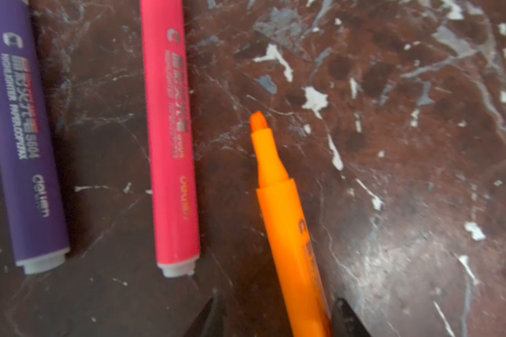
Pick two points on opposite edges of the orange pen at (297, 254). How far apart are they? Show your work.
Real size ≈ 1.5 cm
Endpoints: (274, 261), (312, 251)
Size in pixels = sqrt((312 - 274)^2 + (261 - 251)^2) = 39 px
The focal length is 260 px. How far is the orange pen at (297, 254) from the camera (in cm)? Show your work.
Depth = focal length * real size / size in pixels = 260 * 1.5 / 39 = 10.0 cm
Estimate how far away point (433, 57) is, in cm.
10.5
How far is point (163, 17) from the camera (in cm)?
9.4
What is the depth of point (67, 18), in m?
0.107
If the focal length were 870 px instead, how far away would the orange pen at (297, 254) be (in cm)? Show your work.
Depth = focal length * real size / size in pixels = 870 * 1.5 / 39 = 33.5 cm
